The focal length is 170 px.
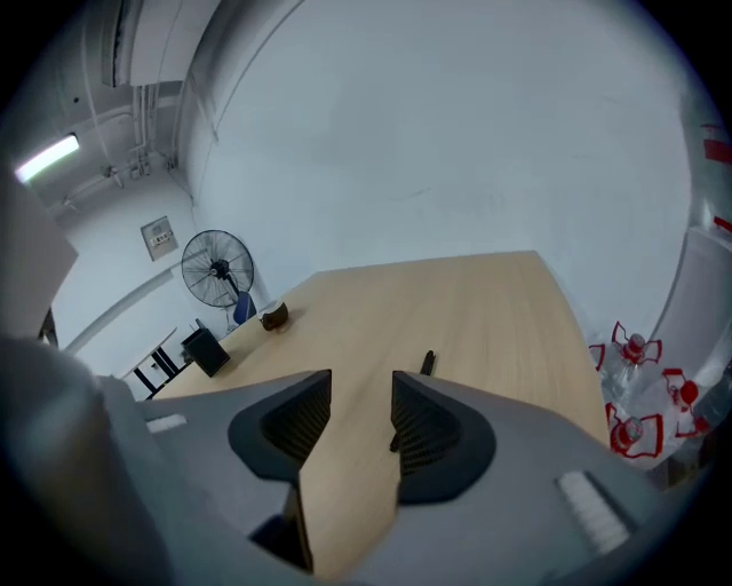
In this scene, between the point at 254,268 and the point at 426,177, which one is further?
the point at 254,268

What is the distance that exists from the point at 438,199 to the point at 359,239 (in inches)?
14.43

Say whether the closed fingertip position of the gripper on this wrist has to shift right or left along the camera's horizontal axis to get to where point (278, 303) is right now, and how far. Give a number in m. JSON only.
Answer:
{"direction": "left", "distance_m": 0.276}

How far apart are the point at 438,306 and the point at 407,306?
0.074 meters

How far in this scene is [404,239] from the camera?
640mm

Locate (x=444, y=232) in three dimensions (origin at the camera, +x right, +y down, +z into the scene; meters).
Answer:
(0.285, -0.188, 0.547)

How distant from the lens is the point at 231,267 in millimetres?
1568

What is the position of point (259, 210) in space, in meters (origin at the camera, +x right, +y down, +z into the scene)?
(-0.711, -0.541, 1.044)

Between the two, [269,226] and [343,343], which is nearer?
[343,343]

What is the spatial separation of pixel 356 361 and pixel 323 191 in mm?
717

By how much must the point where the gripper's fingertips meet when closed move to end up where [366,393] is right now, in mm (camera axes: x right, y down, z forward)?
(15, 112, 139)

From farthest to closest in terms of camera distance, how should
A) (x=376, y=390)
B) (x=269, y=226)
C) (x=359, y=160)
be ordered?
1. (x=269, y=226)
2. (x=359, y=160)
3. (x=376, y=390)

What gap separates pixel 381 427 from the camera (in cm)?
19.2

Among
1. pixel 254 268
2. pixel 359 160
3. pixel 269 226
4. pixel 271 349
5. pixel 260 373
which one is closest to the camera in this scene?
pixel 260 373

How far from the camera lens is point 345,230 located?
0.763m

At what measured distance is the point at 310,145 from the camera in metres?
0.616

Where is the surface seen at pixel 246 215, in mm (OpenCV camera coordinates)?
(-912, -572, 1172)

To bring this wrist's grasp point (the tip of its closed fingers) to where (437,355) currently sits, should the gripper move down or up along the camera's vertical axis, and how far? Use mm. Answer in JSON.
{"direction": "down", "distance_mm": 59}

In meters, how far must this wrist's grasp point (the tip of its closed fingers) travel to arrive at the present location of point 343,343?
0.274

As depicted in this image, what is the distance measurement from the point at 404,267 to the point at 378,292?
17.6 centimetres

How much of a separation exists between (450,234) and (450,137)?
305 millimetres

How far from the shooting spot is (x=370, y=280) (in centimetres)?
62.8

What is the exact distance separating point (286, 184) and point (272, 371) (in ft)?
2.916

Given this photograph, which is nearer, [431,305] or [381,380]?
[381,380]

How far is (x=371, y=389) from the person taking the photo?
0.249 metres

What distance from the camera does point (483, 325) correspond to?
27.5cm

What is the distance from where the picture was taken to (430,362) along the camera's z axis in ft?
0.814
